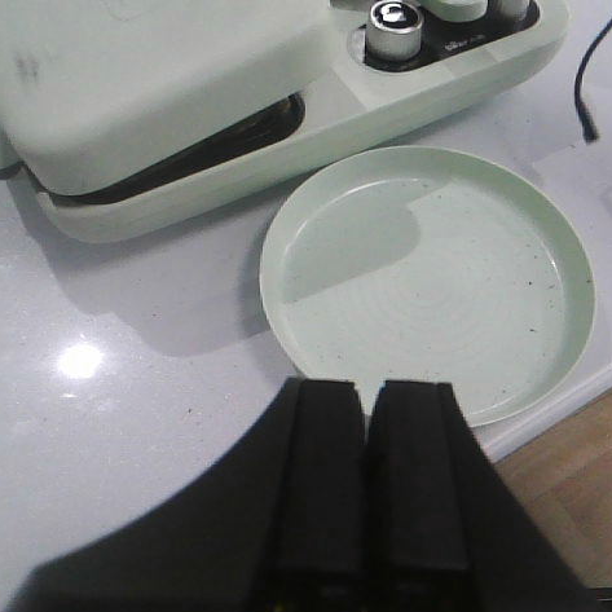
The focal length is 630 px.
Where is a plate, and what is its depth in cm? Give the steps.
Pixel: (422, 264)
Opposite edges: (262, 261), (594, 305)
Span in the image = sqrt((594 - 262)^2 + (305 - 261)^2) = 335 px
Actual span: about 18.3 cm
Distance from the camera = focal length * actual span / span in the image = 630 * 18.3 / 335 = 34.4 cm
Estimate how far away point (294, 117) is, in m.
0.352
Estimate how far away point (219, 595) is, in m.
0.063
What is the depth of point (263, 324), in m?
0.347
